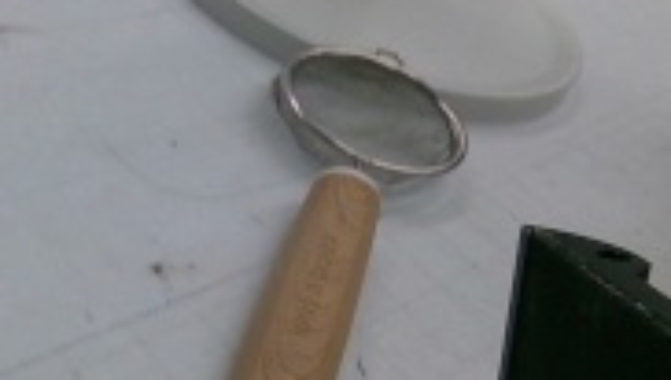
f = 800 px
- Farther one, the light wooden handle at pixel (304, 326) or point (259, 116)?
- The more distant is point (259, 116).
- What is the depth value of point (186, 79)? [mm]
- 291 mm from the camera.
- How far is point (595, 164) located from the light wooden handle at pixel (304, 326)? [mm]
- Around 203 mm.
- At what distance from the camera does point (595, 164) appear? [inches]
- Looks like 14.1 in.
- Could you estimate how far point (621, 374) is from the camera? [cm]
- 8.8 cm or so.
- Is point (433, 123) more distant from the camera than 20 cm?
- Yep.
